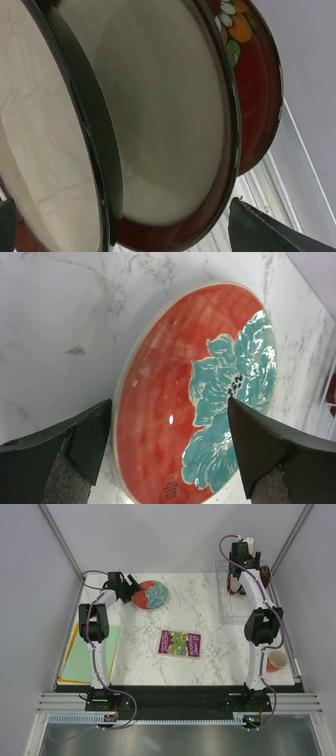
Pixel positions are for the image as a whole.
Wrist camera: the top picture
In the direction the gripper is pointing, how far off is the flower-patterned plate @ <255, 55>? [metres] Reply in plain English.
0.148 m from the fingertips.
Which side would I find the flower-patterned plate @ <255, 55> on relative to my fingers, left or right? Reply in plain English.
Easy: right.
